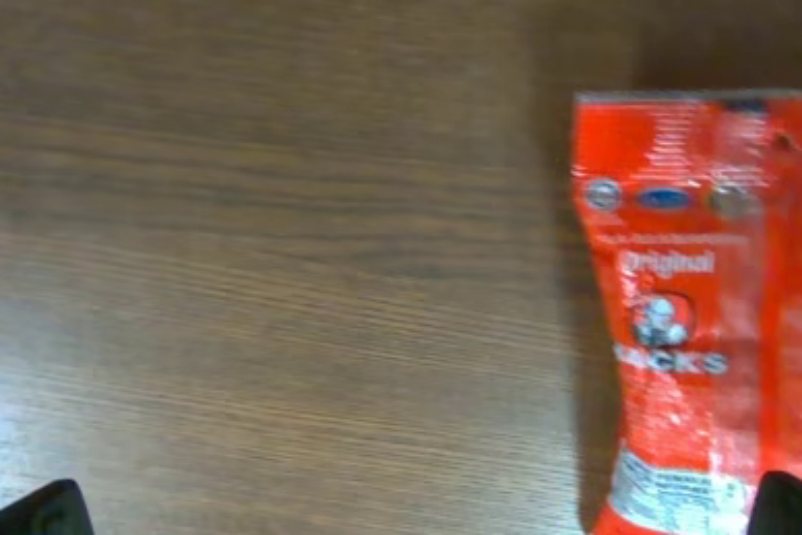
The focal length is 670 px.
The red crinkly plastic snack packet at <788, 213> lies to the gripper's right.
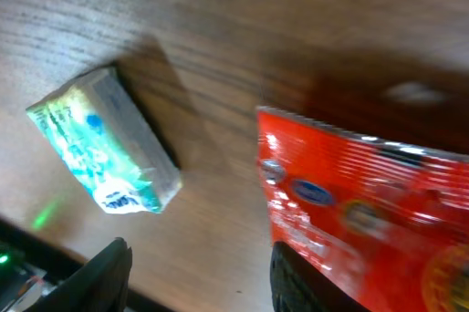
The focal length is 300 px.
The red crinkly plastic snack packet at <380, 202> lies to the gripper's right.
